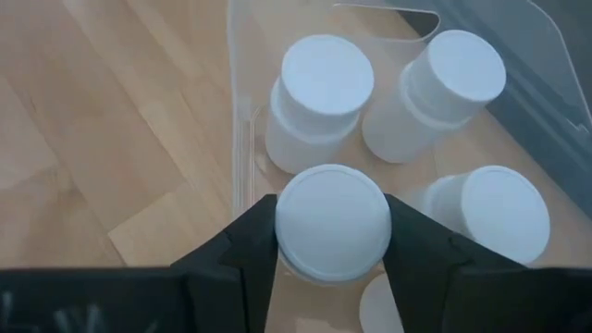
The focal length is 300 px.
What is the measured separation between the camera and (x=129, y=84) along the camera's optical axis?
17.5 centimetres

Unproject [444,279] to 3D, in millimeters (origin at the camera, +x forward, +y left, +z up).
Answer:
(60, -30, -23)

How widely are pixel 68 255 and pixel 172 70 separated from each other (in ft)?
0.376

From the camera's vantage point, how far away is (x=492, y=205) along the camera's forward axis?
3.91 inches

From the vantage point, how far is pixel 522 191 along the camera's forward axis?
0.337ft

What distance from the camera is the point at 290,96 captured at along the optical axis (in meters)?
0.106

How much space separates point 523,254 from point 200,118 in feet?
0.534

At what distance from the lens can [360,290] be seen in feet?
0.541

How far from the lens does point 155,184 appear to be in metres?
0.162

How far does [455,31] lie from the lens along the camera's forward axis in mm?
125

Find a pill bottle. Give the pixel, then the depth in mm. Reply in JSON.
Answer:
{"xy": [332, 222], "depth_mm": 91}

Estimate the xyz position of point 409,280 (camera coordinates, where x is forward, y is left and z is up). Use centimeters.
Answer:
(7.5, -2.9, -2.9)

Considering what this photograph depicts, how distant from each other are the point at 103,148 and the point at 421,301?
0.553ft

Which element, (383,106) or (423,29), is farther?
(423,29)

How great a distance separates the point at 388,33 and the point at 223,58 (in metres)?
0.122

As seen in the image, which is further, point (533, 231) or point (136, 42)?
point (136, 42)

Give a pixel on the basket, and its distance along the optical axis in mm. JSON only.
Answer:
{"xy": [242, 121], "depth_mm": 181}

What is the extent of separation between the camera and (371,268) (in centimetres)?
8.8

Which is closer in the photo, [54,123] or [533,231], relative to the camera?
[533,231]
